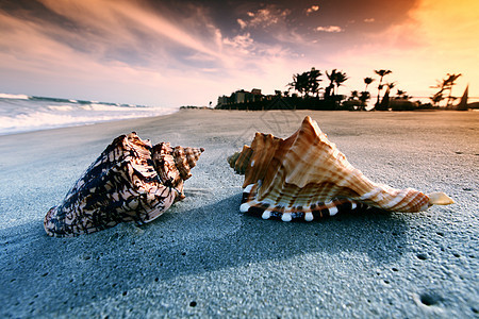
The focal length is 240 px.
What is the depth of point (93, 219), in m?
0.15
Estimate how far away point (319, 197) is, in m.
0.15
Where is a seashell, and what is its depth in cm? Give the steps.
Pixel: (313, 180)
Opposite edges: (228, 161), (449, 203)
Apparent span = sqrt((449 - 228)^2 + (203 - 161)^2) = 225 px
Real span: about 14.0 cm
Depth = focal length * real span / apparent span = 240 * 14.0 / 225 = 14.9 cm
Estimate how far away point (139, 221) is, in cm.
15.4
